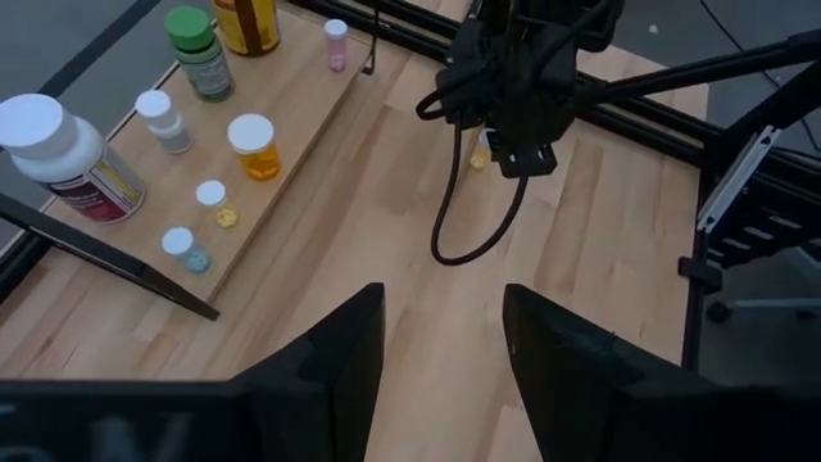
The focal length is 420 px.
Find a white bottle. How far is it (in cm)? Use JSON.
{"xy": [64, 155], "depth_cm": 33.9}
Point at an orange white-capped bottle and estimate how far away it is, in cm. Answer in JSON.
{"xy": [252, 127], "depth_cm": 42.1}
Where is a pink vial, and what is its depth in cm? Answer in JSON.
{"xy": [335, 26], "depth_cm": 49.9}
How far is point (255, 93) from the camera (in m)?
0.518
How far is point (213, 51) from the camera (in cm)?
45.1
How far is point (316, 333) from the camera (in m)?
0.077
